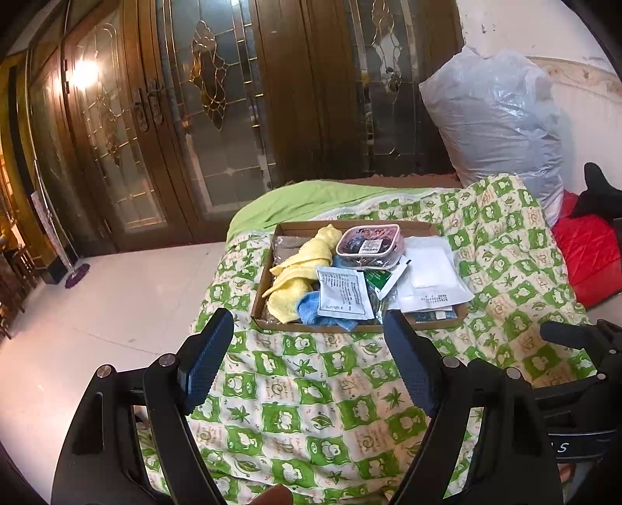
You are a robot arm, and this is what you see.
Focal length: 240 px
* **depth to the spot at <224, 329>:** 10.3 cm
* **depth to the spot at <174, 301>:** 102.7 cm
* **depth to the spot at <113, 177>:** 111.0 cm
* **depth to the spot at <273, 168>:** 112.2 cm
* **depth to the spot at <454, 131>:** 47.8 cm
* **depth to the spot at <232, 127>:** 99.1 cm
